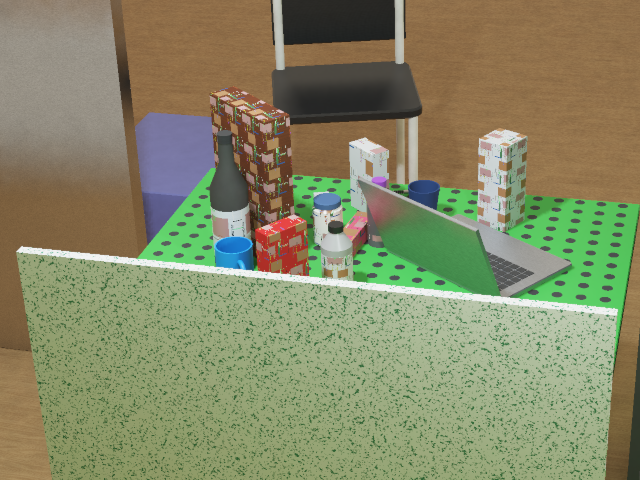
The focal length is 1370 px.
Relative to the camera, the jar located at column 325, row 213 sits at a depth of 2.81 m.
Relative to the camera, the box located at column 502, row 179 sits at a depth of 2.83 m.
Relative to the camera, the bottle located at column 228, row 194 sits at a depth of 2.66 m.
